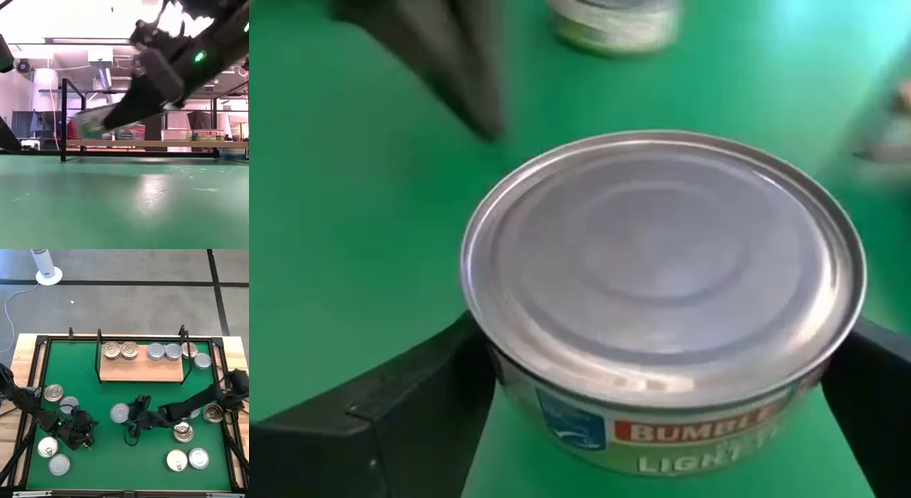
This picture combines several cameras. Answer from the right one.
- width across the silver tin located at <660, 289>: 8 cm
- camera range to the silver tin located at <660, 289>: 9 cm
